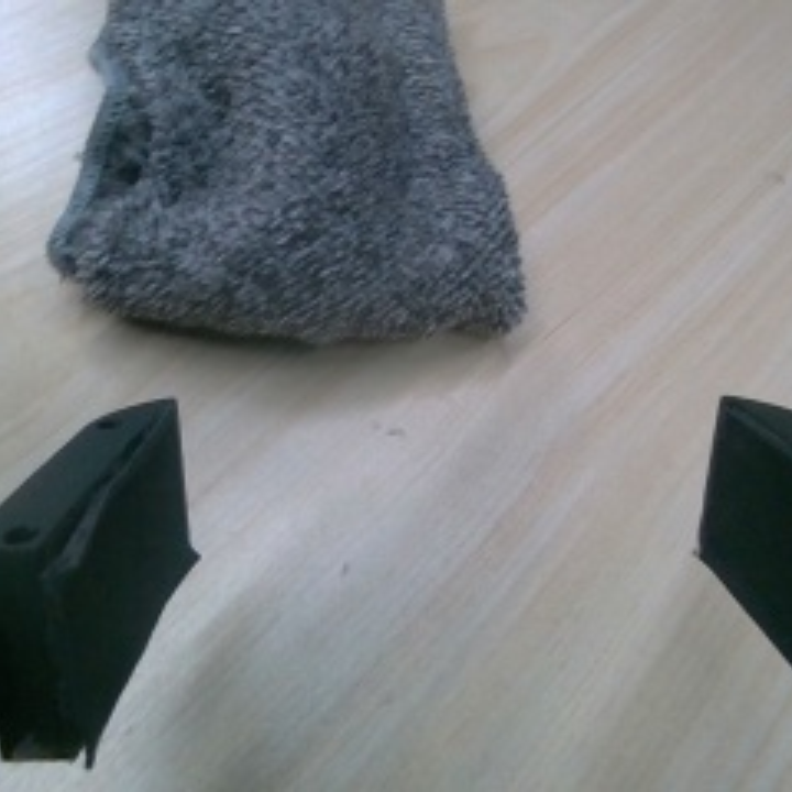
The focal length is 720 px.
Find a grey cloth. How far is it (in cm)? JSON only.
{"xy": [292, 163], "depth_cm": 13.6}
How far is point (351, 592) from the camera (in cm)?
13.6
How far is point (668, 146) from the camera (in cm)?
21.5
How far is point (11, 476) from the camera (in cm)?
14.1
